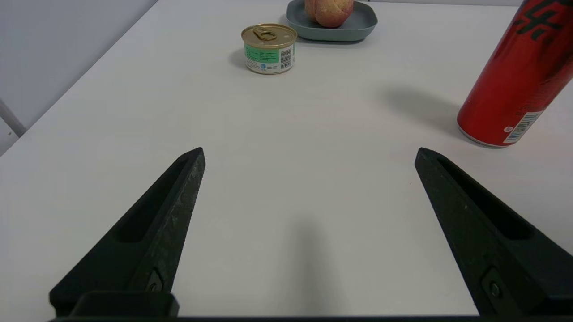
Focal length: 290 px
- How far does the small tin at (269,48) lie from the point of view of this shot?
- Approximately 0.322 meters.
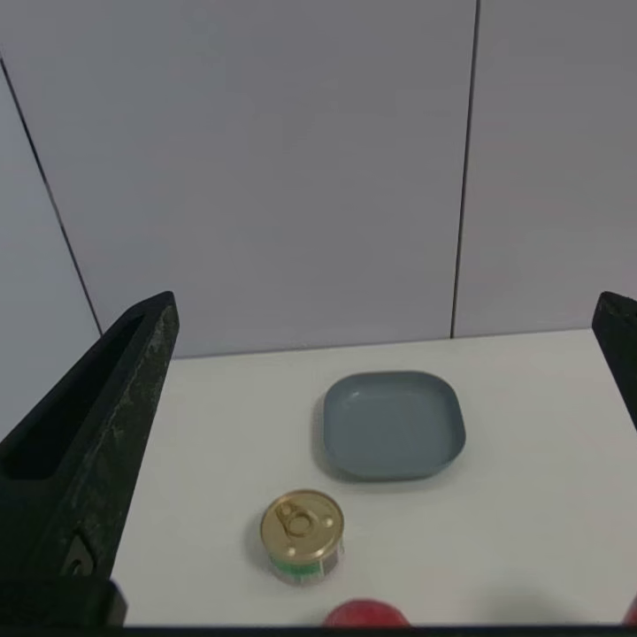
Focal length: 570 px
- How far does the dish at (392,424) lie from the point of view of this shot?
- Approximately 0.564 meters.
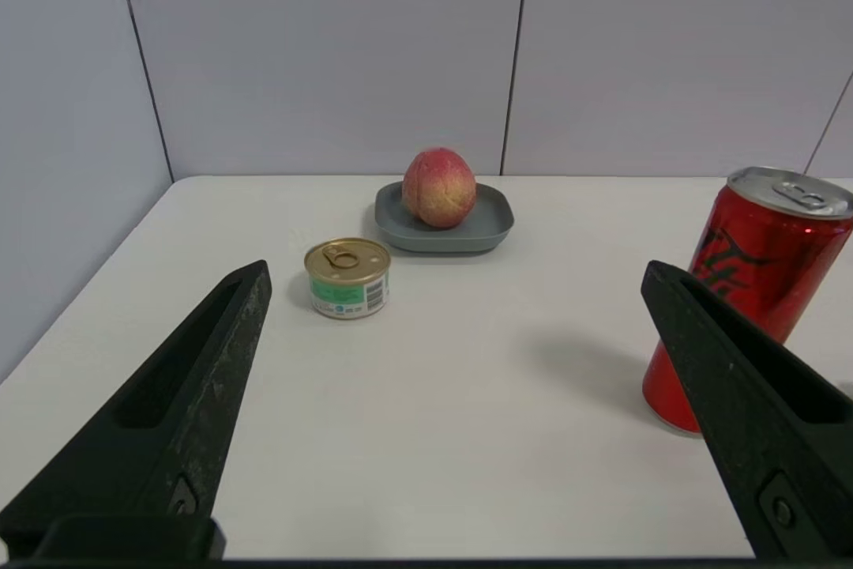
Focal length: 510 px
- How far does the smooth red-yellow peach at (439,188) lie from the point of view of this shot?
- Approximately 0.470 meters.
